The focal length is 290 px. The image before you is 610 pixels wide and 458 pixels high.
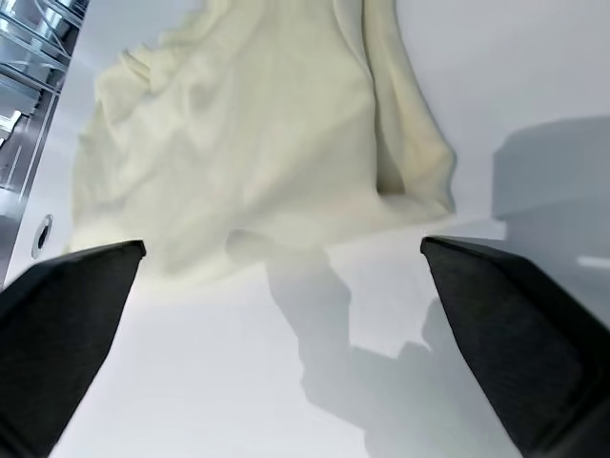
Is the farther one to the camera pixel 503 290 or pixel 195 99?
pixel 195 99

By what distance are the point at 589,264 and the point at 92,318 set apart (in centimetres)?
13.9

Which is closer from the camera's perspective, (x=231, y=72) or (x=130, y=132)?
(x=231, y=72)

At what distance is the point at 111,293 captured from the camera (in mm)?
84

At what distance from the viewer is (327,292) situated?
13.0 centimetres

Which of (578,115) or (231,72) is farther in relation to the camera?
(231,72)

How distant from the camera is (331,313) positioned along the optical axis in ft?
0.414

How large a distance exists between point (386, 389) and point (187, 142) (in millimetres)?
203

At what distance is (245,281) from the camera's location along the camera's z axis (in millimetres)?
158

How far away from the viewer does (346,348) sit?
0.119m

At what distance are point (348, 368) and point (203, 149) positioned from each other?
16.4 cm

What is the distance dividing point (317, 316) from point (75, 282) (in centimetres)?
9.0

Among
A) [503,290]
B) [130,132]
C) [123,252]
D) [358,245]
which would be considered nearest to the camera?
[503,290]

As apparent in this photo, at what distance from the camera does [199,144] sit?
20.2cm

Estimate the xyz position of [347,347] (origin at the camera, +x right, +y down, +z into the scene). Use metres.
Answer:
(0.018, 0.044, 0.119)

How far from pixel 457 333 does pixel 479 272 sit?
0.068 ft

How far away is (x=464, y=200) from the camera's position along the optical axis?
0.104 m

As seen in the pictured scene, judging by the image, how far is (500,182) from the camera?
10.0 centimetres

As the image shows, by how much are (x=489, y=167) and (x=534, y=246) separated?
1.20 inches

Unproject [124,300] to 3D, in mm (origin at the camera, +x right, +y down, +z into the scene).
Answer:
(-57, 19, 92)

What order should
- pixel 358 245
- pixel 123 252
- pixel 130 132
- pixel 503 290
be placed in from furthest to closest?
pixel 130 132, pixel 358 245, pixel 123 252, pixel 503 290

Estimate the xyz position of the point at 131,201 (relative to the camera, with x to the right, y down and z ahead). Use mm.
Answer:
(-148, -34, 248)

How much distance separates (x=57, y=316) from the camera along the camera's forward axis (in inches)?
2.44
